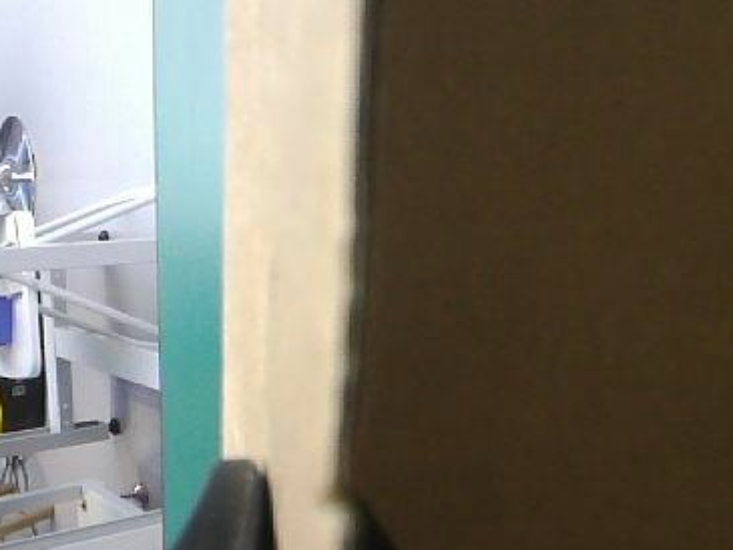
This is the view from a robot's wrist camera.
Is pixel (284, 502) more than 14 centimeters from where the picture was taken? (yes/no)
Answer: no
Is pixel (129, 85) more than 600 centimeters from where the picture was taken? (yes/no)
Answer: no
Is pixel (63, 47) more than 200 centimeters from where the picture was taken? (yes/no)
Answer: yes
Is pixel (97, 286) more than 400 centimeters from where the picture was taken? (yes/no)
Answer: no
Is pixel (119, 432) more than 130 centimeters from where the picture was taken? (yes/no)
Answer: yes
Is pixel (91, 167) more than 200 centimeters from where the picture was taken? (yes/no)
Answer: yes
